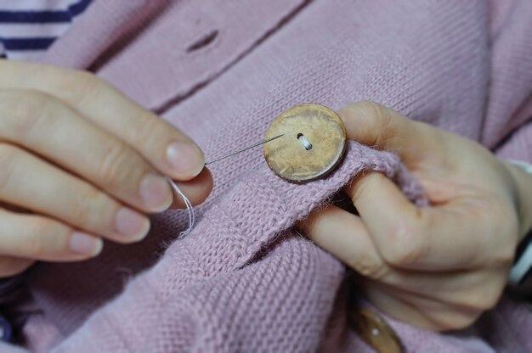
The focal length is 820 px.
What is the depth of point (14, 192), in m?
0.287
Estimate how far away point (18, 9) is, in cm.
38.4
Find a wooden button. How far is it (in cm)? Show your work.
Position in the image: (305, 142)
Endpoints: (270, 167), (339, 118)
Apparent size = sqrt((339 - 270)^2 + (167 - 118)^2) = 85 px
Real size ≈ 2.9 cm
Distance from the camera = focal length * real size / apparent size = 820 * 2.9 / 85 = 28.0 cm
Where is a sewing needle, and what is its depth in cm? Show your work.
Position in the image: (241, 150)
Endpoints: (205, 164), (283, 135)
Apparent size = sqrt((283 - 205)^2 + (164 - 135)^2) = 83 px
Real size ≈ 3.1 cm
Distance from the camera = focal length * real size / apparent size = 820 * 3.1 / 83 = 30.6 cm
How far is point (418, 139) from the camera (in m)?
0.313
